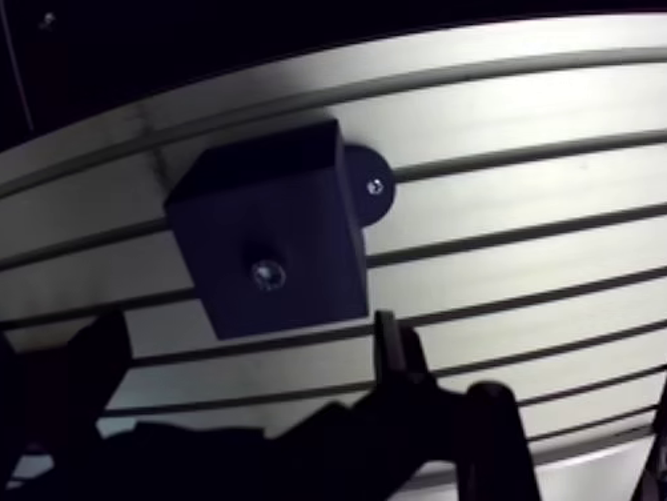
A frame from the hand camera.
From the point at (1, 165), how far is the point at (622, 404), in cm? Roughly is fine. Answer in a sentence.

A straight line from the point at (1, 165) to the point at (622, 404) would be 50 cm long.

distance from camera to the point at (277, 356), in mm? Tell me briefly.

The point at (277, 356) sits 339 mm from the camera.

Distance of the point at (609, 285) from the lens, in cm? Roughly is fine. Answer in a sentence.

The point at (609, 285) lies at roughly 31 cm from the camera.

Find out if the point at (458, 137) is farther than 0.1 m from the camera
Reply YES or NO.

YES

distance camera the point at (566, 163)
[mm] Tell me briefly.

The point at (566, 163) sits 266 mm from the camera.

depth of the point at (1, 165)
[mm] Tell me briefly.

The depth of the point at (1, 165) is 269 mm.

